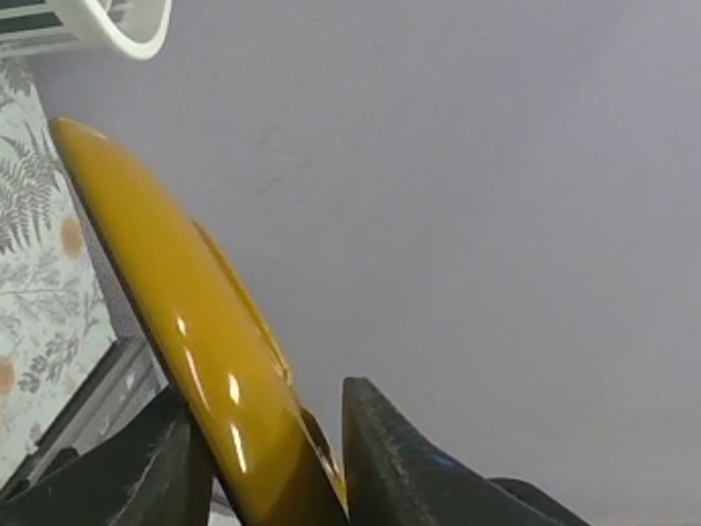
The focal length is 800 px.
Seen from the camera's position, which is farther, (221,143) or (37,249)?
(221,143)

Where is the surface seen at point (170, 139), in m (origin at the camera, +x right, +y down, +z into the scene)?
(-0.175, -0.119, 0.767)

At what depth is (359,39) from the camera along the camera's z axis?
71.4 centimetres

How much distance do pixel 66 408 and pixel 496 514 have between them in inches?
27.12

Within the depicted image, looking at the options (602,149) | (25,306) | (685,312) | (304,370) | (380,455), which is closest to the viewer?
(380,455)

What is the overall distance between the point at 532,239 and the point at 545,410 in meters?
0.185

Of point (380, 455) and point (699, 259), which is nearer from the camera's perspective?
point (380, 455)

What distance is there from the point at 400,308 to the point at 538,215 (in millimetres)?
160

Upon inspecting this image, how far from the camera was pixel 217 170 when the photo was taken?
2.539 feet

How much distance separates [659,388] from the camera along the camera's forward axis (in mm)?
798

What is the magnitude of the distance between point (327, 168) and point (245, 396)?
654mm

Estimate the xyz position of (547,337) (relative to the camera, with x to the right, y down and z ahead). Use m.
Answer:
(0.190, 0.073, 0.793)

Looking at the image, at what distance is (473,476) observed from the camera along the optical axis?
95mm

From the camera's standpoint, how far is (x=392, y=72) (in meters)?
0.721

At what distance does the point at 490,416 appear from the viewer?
83.3 cm

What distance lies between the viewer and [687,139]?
0.707 meters

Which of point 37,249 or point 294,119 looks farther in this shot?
point 294,119

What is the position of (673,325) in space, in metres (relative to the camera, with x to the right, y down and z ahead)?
(0.301, 0.059, 0.772)

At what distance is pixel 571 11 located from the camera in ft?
2.237

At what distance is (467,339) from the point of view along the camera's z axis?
2.637 ft

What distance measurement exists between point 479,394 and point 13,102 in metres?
0.525

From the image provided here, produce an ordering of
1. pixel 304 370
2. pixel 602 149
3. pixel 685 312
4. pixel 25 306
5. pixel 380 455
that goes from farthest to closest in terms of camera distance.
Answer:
pixel 304 370 > pixel 685 312 > pixel 602 149 > pixel 25 306 > pixel 380 455

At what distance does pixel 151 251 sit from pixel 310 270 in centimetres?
68.0
